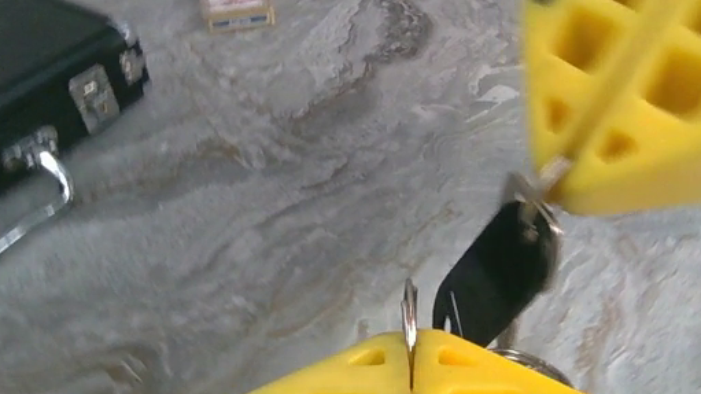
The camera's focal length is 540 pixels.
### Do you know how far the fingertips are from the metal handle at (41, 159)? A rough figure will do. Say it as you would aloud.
Thirty-two centimetres

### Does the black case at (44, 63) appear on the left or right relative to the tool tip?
Left

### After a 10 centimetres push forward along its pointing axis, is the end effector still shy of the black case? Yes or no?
Yes

